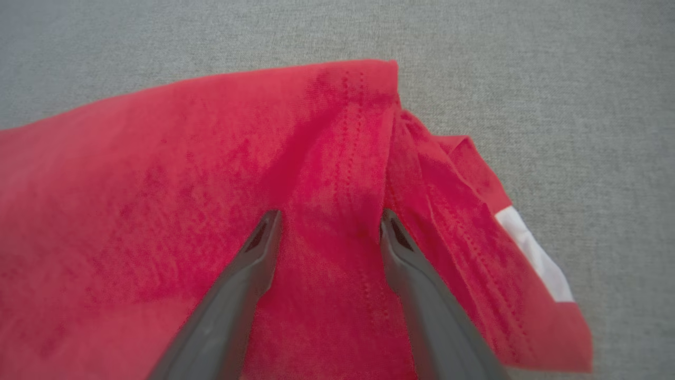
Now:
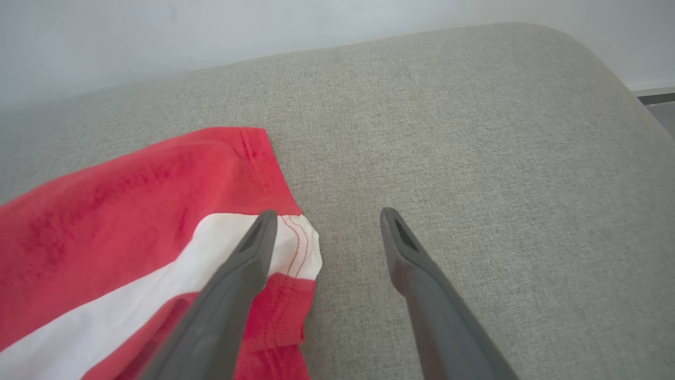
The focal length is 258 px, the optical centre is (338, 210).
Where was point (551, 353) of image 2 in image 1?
out of view
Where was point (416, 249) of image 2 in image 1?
on the gripper
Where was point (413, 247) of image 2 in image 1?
on the gripper
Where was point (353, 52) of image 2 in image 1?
out of view
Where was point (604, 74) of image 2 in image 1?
out of view
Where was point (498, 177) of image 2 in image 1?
out of view
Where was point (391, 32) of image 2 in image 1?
out of view
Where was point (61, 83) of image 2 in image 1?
out of view
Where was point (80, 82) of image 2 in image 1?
out of view
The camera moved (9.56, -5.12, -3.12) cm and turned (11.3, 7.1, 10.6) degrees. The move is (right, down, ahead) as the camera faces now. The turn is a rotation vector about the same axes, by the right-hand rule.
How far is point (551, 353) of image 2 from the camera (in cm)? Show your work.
Match in image 1: out of view, so can't triangulate
Depth: about 13.6 cm
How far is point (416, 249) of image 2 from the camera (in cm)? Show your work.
Match in image 1: it moves with the camera, so can't triangulate
Depth: about 8.8 cm
